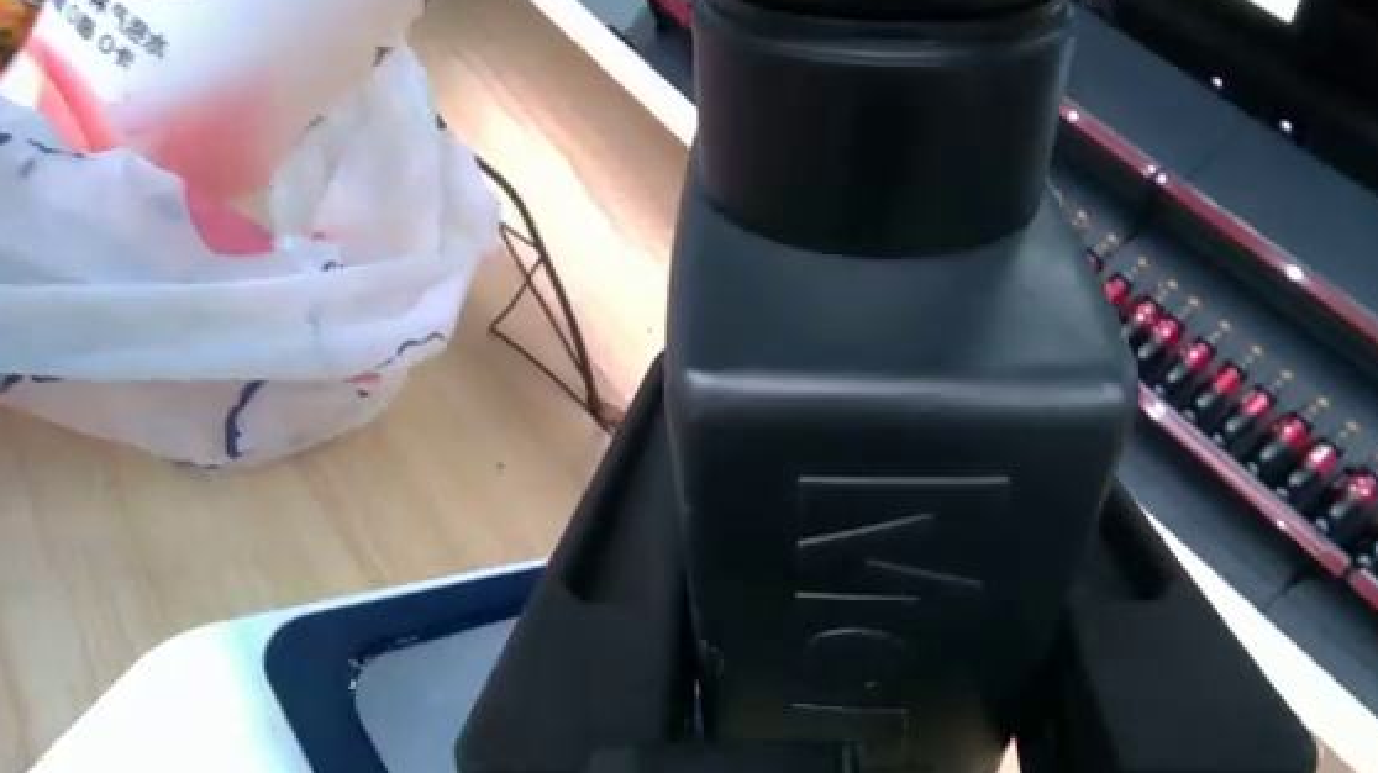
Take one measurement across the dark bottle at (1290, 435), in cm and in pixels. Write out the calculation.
Real size ≈ 19.0 cm
Endpoints: (1260, 478), (1317, 398)
Size in the image = √((1317 − 1260)² + (478 − 398)²) = 98 px
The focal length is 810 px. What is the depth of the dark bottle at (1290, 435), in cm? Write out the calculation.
Depth = focal length × real size / size in the image = 810 × 19.0 / 98 = 157.0 cm
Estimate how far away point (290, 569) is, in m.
0.22
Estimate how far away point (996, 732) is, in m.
0.09
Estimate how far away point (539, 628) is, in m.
0.08
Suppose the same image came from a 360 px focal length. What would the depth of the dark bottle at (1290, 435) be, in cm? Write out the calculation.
Depth = focal length × real size / size in the image = 360 × 19.0 / 98 = 69.8 cm
